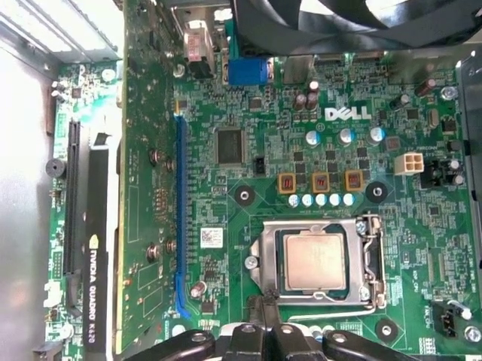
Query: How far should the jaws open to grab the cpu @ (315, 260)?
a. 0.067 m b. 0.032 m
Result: b
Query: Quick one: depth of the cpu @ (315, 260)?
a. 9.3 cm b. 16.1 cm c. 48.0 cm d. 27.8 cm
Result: b
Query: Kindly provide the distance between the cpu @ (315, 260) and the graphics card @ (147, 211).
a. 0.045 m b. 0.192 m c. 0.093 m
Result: c
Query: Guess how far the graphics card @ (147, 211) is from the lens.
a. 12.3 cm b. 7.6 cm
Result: a
